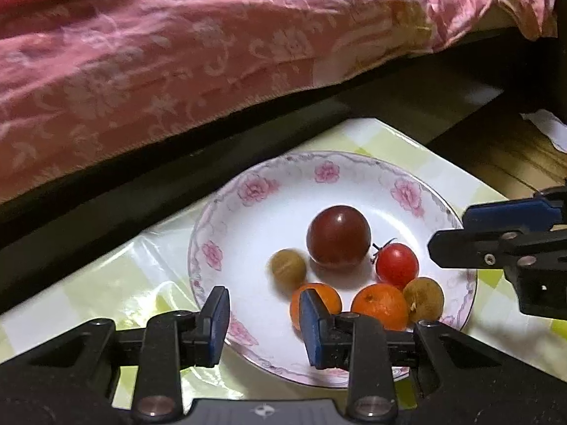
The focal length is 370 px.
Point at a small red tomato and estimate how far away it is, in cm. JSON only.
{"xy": [397, 265], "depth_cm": 21.6}
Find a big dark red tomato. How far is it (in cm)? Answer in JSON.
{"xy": [338, 236], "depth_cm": 22.2}
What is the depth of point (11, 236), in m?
0.207
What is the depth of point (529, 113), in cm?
100.5
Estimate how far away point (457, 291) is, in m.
0.201
